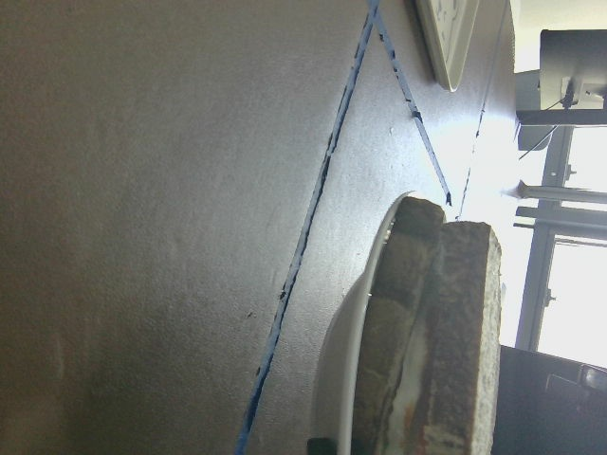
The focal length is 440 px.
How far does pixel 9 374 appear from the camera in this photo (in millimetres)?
116

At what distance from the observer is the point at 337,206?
0.895 ft

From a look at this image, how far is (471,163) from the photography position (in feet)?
2.083

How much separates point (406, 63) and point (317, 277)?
193mm

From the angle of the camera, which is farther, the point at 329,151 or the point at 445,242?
the point at 329,151

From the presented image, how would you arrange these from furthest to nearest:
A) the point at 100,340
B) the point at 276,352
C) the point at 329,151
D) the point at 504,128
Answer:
the point at 504,128 → the point at 329,151 → the point at 276,352 → the point at 100,340

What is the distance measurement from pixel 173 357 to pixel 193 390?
2.2cm

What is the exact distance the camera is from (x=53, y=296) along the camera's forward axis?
0.123 meters

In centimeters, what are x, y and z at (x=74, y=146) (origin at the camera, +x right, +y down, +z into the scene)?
(-6.4, -2.3, 12.3)

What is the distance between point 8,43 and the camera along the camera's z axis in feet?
0.344

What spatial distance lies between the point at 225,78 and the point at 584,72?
1.167m

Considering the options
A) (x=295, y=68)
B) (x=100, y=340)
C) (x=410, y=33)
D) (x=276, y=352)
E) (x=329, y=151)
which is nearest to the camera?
(x=100, y=340)

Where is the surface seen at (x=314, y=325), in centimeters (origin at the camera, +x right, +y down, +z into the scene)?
(0.6, 5.8, 26.7)

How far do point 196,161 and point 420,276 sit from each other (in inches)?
3.59

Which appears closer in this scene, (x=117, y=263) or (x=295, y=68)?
(x=117, y=263)

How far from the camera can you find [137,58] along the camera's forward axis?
0.136m

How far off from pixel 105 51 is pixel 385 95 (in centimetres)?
22.6

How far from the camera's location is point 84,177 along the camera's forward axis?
127 mm

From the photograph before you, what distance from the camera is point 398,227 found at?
6.50 inches

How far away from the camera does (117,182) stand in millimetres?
136

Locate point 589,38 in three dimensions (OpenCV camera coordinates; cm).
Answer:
(62.2, -41.8, 95.4)

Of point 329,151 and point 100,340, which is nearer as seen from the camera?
point 100,340

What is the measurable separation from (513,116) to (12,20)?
1029 mm
